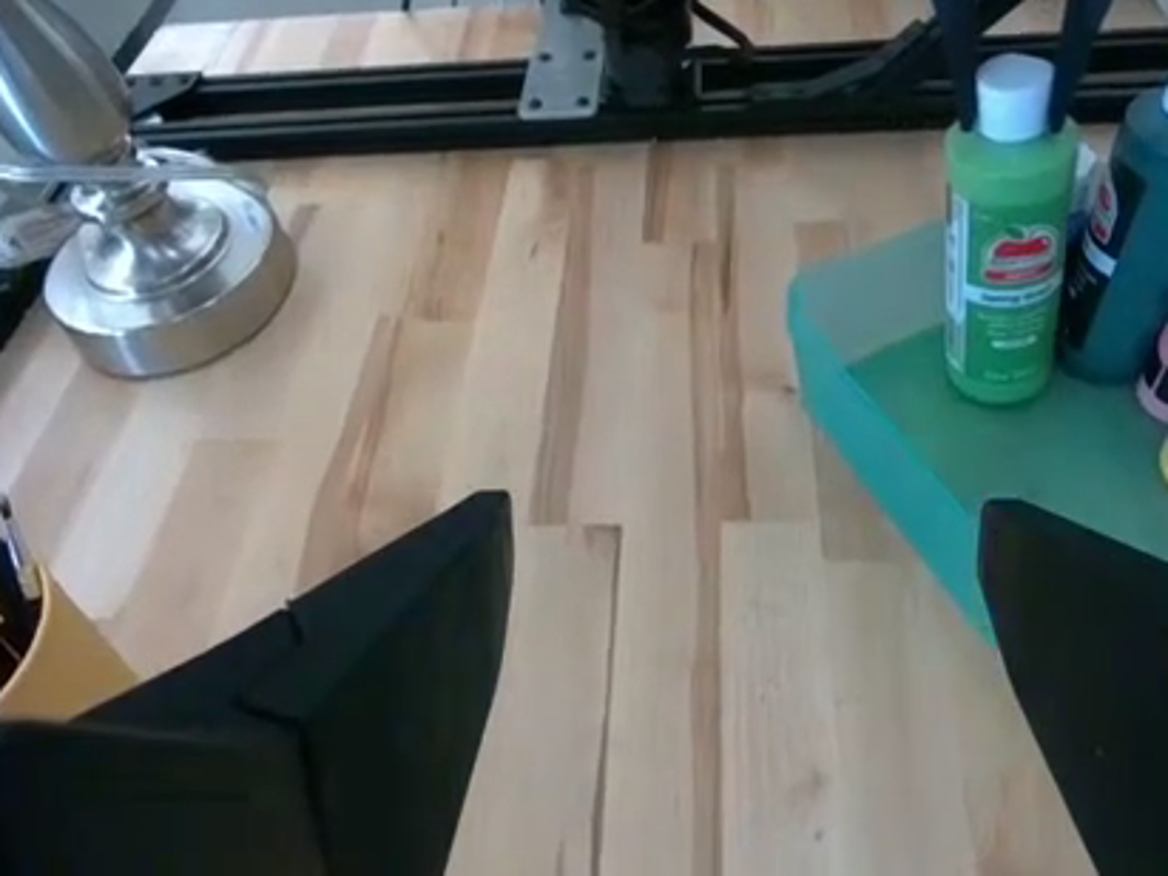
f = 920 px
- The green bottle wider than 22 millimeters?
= Yes.
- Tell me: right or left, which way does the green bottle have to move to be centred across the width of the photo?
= left
